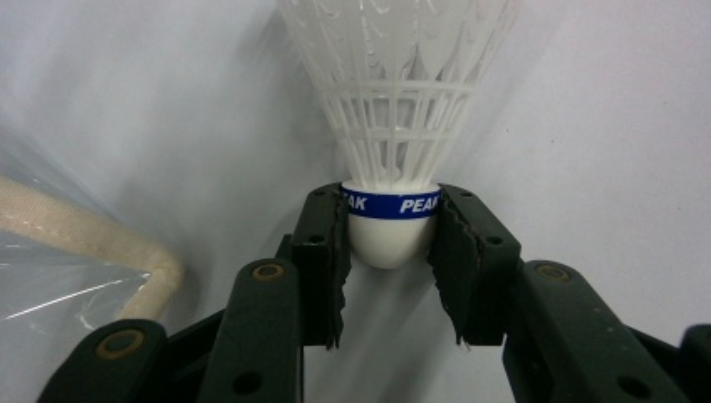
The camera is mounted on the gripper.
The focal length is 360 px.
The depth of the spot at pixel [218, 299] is 0.11 m.
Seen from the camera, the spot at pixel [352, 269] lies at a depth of 0.11 m.
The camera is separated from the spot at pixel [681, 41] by 0.11 m.
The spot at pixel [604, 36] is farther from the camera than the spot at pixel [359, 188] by 0.02 m.
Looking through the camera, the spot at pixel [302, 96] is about 0.11 m away.
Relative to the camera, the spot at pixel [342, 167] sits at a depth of 0.11 m.
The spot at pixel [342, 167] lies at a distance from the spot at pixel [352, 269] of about 0.03 m.
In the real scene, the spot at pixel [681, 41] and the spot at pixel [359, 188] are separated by 0.11 m, point to point.
